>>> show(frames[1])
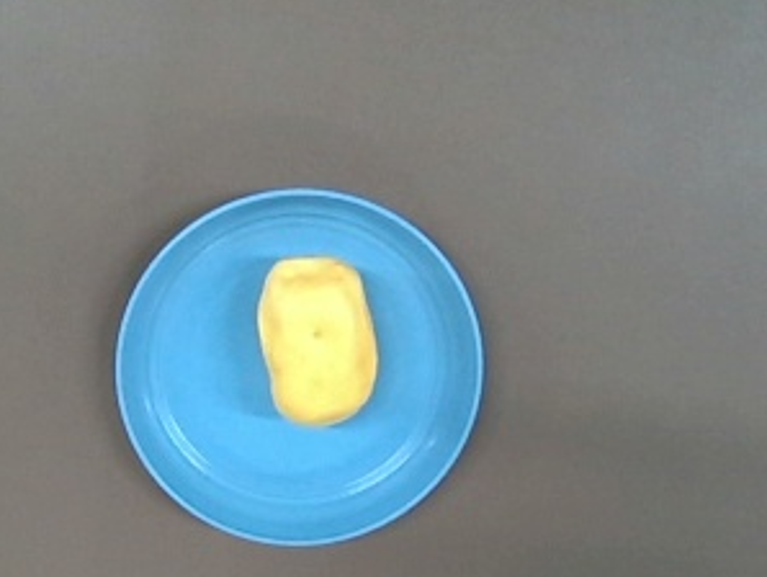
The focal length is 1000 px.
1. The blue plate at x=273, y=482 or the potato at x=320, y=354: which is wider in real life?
blue plate
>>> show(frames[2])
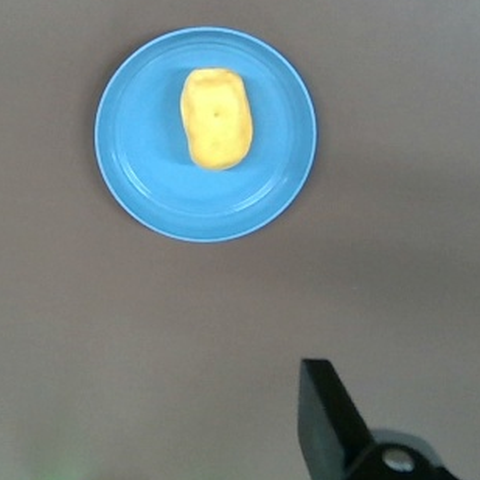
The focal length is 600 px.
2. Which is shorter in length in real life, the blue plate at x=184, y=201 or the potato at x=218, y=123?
potato
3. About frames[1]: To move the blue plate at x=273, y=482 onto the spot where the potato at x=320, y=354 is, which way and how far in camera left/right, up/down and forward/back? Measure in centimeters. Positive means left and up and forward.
[-2.1, 7.1, -6.8]
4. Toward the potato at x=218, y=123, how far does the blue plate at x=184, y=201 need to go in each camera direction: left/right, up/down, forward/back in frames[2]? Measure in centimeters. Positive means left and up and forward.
[-2.7, 7.0, -6.8]
